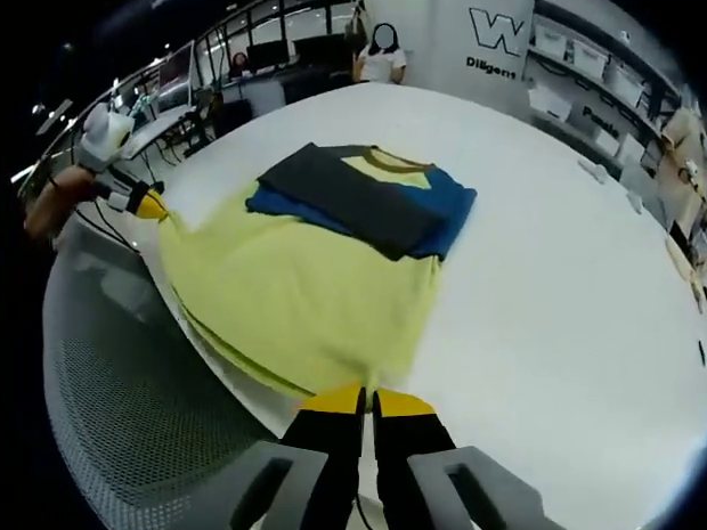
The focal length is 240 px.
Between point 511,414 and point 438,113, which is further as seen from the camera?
point 438,113

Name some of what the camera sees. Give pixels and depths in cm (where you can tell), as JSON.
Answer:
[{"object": "yellow T-shirt", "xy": [294, 300], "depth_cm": 23.3}, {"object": "white table", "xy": [579, 311]}]

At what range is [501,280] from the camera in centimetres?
23.8

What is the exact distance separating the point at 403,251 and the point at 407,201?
8.9 cm

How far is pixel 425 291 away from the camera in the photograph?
23.3cm

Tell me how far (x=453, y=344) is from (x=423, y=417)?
0.141m

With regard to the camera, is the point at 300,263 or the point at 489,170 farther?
the point at 489,170

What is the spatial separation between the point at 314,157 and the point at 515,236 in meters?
0.354

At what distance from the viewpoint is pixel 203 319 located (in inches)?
7.94

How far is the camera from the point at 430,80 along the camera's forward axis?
194.5cm

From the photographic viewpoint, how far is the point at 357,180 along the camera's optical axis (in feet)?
1.142

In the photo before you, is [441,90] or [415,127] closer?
[415,127]

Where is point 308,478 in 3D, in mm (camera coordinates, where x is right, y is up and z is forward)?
(-13, -55, 43)

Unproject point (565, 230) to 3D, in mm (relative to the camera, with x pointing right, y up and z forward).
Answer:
(357, 65, 290)

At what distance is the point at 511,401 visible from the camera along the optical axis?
0.158 m

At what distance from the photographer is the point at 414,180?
0.350 meters

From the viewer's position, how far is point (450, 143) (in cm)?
45.6

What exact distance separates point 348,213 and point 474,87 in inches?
101.84
